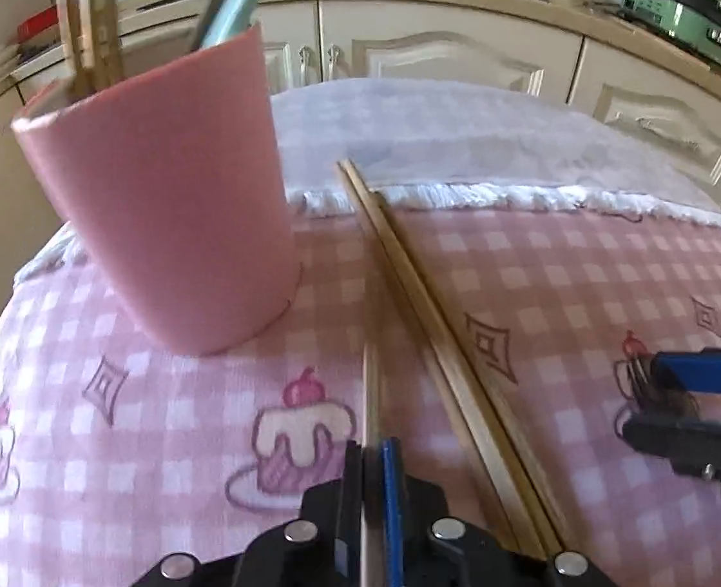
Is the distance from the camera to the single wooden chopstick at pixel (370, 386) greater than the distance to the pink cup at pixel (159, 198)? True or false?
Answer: true
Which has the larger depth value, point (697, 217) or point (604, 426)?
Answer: point (697, 217)
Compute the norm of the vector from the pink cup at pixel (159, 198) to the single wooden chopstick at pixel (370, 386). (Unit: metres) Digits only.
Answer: 0.094
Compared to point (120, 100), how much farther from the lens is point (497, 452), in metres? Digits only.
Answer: 0.045
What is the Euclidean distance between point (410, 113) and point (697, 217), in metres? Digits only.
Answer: 0.235
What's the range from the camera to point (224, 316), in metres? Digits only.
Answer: 0.138
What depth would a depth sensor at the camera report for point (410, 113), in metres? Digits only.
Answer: 0.278
